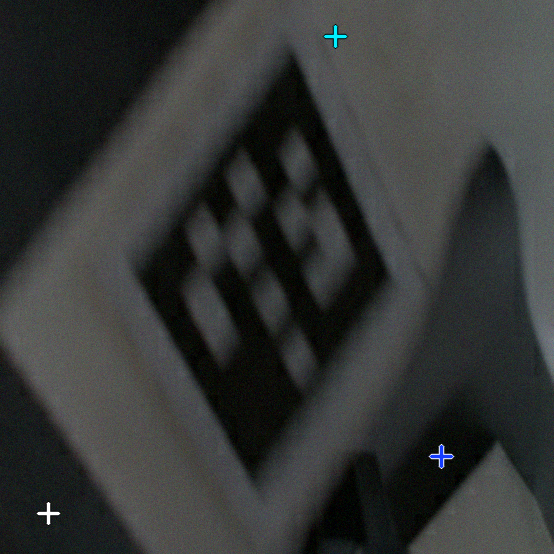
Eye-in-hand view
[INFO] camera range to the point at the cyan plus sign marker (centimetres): 8.9
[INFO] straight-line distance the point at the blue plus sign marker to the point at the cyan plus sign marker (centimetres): 8.2
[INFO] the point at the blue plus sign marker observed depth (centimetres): 12.4
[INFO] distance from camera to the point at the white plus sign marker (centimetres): 13.7
